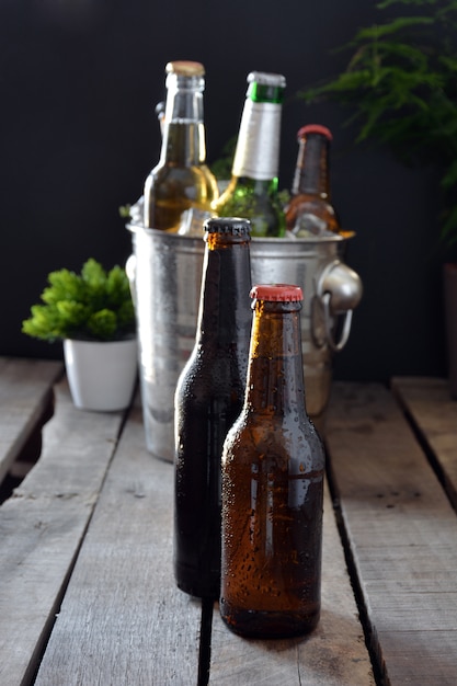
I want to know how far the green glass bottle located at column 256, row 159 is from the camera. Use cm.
It's 116.5 centimeters away.
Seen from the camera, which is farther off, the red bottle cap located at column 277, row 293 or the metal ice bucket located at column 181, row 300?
Farther: the metal ice bucket
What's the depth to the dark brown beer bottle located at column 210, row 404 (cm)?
The camera is 96.1 centimeters from the dark brown beer bottle located at column 210, row 404.
